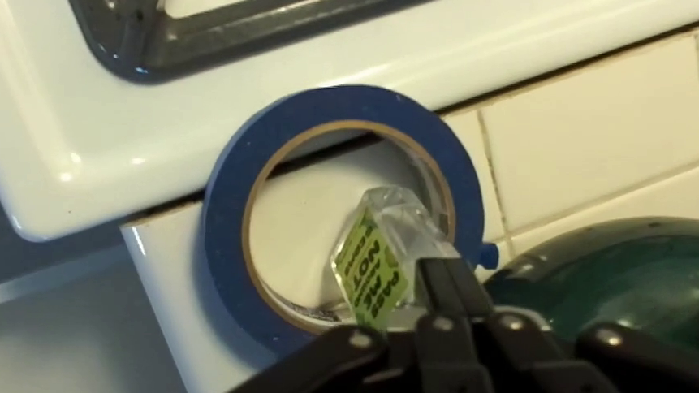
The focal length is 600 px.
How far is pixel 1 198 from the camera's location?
212 millimetres

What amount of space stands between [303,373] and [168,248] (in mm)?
138

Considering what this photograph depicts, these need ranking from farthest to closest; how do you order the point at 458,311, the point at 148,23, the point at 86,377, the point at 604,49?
the point at 86,377
the point at 604,49
the point at 148,23
the point at 458,311

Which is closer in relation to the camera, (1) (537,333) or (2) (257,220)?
(1) (537,333)

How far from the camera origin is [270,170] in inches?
8.38

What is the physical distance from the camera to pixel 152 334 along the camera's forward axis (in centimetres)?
40.9

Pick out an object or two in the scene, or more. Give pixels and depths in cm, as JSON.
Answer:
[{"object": "bottle", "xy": [382, 259], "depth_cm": 19.4}, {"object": "drawer", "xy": [35, 383], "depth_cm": 39.3}, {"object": "tape roll", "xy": [224, 236], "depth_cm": 21.3}]

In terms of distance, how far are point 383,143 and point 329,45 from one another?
0.044 metres

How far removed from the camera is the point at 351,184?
0.799 feet

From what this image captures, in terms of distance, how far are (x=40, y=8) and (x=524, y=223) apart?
0.688 ft

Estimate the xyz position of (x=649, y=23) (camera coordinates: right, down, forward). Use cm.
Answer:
(13.3, -7.6, 27.0)

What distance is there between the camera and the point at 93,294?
39.4 cm

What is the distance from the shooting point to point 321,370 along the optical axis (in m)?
0.108

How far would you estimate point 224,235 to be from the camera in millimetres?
213

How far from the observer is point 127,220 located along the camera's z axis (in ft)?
0.762

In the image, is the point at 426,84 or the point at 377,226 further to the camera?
the point at 426,84

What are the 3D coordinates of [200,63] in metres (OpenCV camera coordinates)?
(-0.055, -0.049, 0.222)
